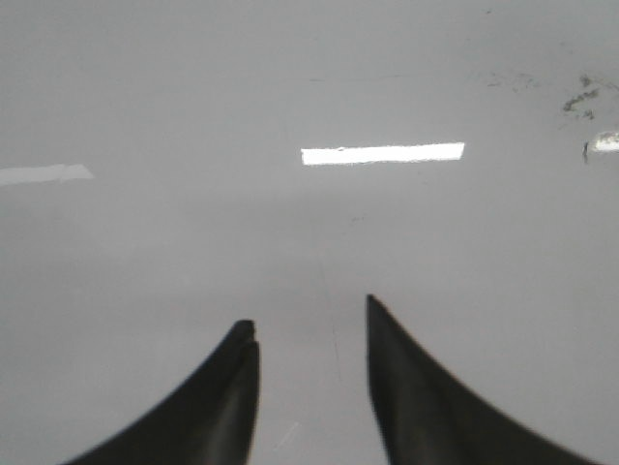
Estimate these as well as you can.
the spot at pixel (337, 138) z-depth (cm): 33.4
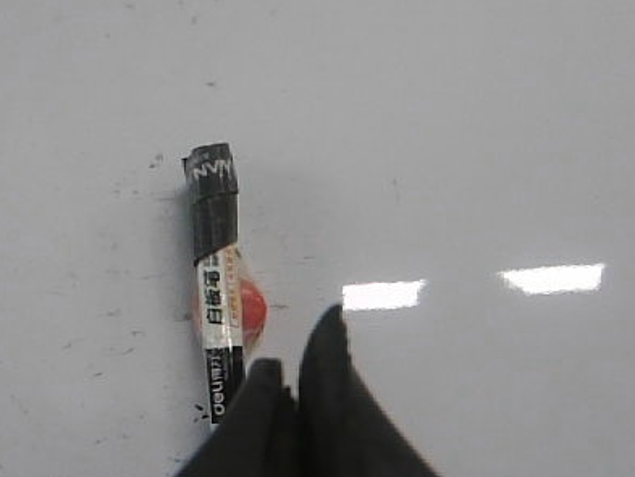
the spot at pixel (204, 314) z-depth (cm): 30.5
